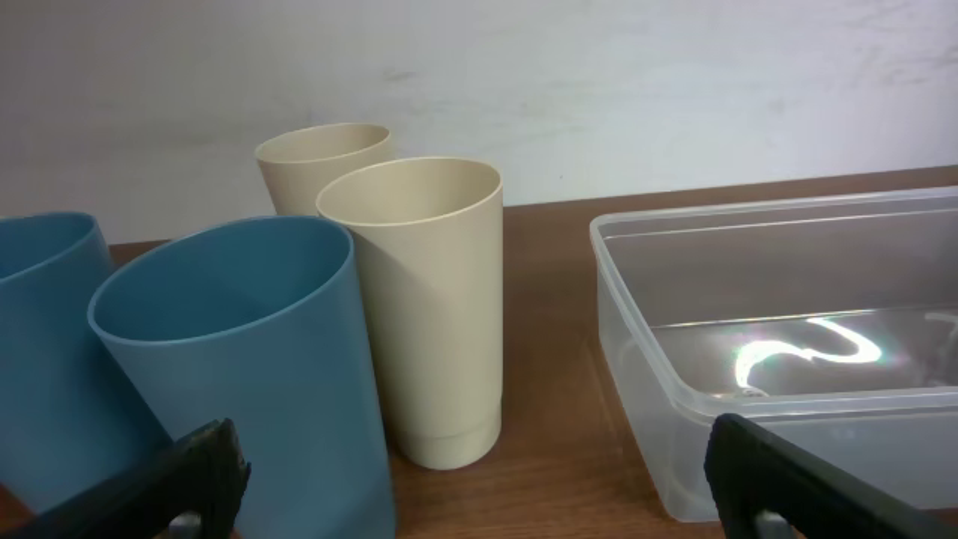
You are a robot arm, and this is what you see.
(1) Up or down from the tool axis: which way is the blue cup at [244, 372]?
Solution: Down
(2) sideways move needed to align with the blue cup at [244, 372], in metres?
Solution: Left by 0.080 meters
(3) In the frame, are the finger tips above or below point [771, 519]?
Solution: Above
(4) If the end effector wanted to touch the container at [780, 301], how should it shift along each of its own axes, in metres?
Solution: Right by 0.236 meters, down by 0.117 meters and forward by 0.261 meters
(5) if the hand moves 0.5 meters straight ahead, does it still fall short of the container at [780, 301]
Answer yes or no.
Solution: No
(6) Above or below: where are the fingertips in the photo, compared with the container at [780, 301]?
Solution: Below
